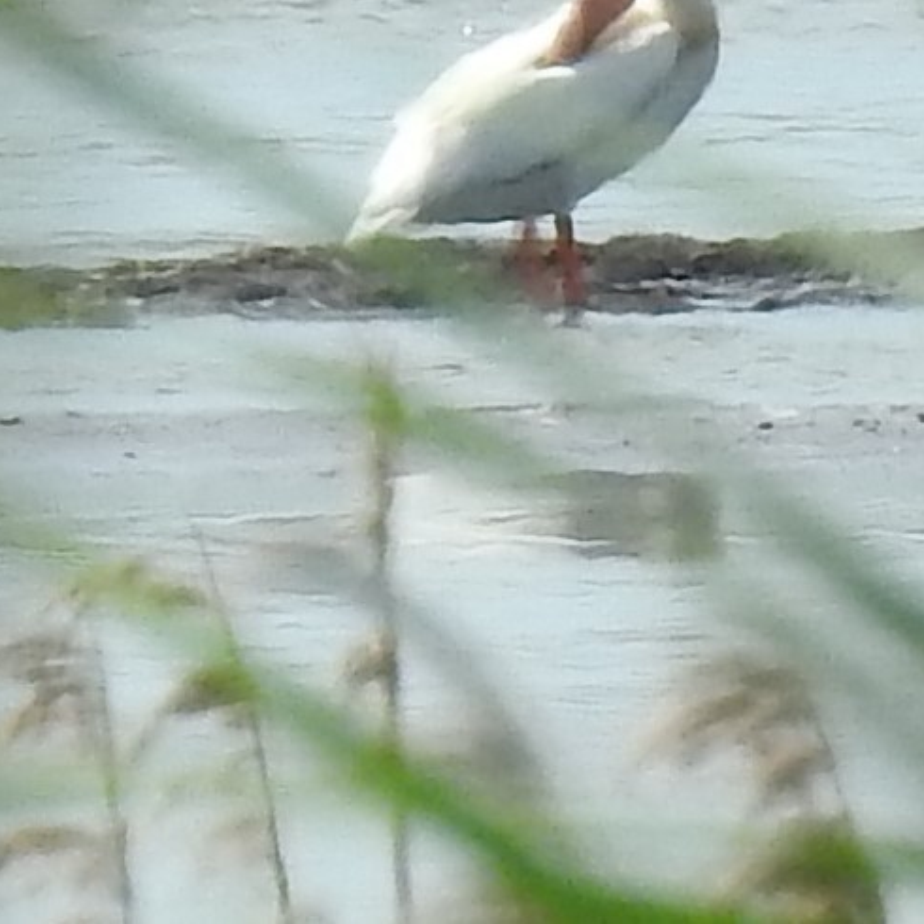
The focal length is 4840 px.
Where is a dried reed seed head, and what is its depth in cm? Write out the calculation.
Location: (740, 713)
Edge pixels: (660, 721), (815, 709)
Apparent span = sqrt((815 - 660)^2 + (721 - 709)^2) = 155 px
True span ≈ 11.2 cm
Distance from the camera = focal length * true span / apparent span = 4840 * 11.2 / 155 = 349.7 cm
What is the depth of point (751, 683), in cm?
348.2
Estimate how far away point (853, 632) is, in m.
3.254
